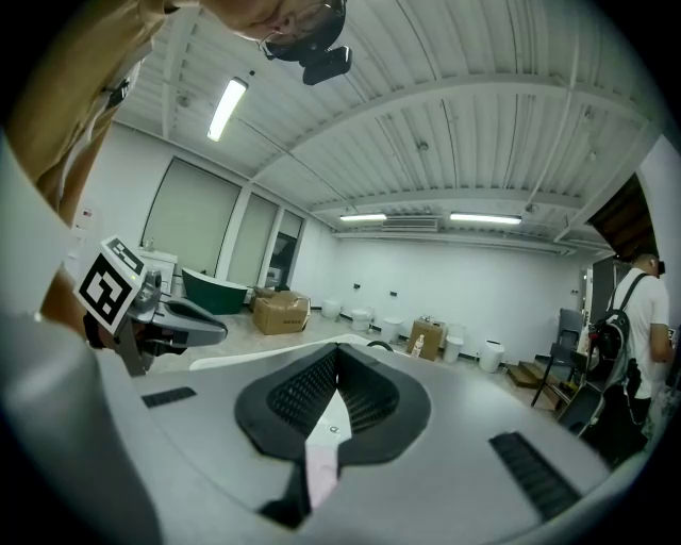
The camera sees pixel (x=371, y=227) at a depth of 4.42 m.
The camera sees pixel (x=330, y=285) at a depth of 5.25 m.
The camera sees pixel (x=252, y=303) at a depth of 3.18 m.
